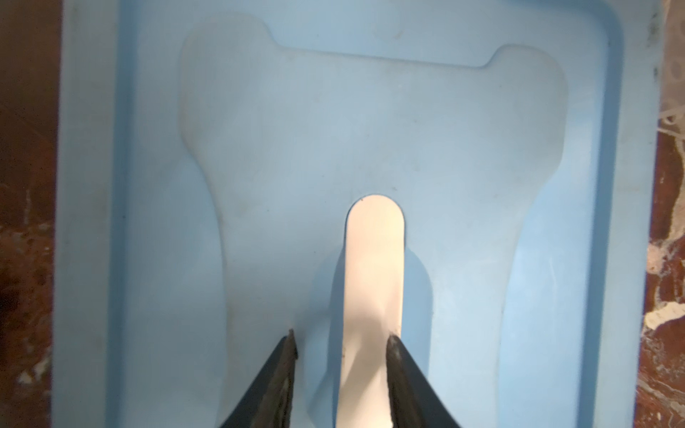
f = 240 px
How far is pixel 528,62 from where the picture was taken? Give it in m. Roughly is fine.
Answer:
0.10 m
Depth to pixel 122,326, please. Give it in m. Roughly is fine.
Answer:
0.09 m
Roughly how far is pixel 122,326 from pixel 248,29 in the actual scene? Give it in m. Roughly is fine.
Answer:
0.12 m
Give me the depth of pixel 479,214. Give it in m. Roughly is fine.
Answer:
0.10 m
